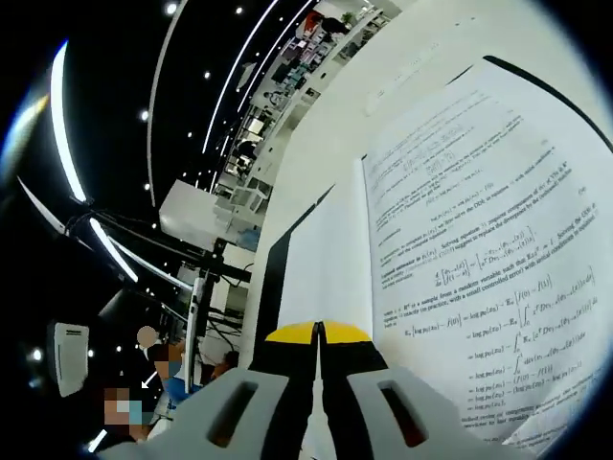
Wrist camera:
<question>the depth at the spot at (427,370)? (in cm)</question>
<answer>About 7.7 cm</answer>
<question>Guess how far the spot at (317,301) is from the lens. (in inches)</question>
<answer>About 8.1 in</answer>
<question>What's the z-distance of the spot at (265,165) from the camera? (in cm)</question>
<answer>About 245.2 cm</answer>
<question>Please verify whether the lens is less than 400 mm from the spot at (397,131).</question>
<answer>Yes</answer>
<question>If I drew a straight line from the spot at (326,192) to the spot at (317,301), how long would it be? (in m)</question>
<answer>About 0.166 m</answer>
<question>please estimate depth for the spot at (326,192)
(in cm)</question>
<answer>About 30.1 cm</answer>
